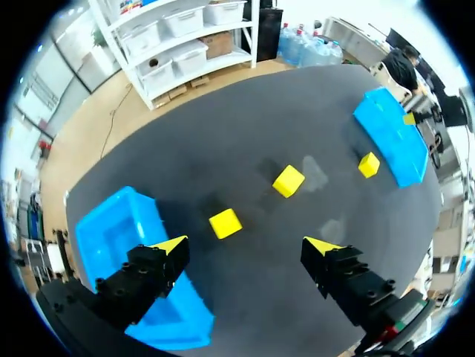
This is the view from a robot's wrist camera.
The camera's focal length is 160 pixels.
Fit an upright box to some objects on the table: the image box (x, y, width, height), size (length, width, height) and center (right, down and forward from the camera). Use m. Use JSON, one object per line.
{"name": "yellow cube", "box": [272, 165, 33, 33], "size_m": [0.035, 0.031, 0.031], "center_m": [0.072, 0.006, 0.219]}

